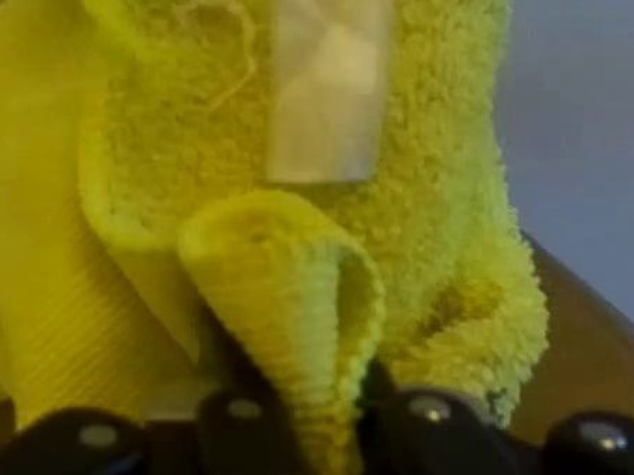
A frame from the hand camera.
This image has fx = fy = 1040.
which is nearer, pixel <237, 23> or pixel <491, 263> pixel <237, 23>
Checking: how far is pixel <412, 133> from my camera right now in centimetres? ~17 cm
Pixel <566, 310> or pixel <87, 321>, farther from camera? pixel <566, 310>
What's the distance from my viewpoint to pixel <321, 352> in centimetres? ~14 cm
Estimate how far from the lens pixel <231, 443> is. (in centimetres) ~12 cm
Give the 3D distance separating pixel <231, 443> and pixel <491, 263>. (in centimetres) ~8 cm
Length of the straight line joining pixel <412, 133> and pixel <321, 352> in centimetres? ~4 cm
